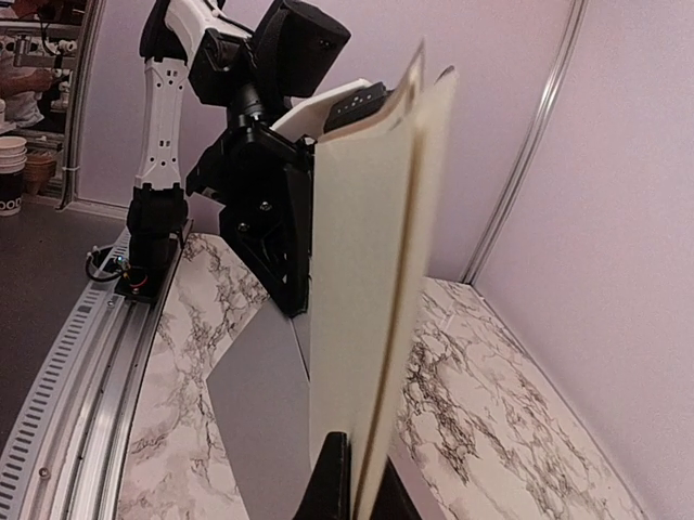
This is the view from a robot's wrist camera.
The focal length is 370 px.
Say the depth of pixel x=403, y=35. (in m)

0.681 m

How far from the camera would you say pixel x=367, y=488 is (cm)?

6.4 cm

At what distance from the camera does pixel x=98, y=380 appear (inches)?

13.8 in

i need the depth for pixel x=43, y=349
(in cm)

35.0 cm

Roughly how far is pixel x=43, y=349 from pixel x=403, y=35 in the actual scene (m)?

0.832 m

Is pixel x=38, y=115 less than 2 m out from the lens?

Yes

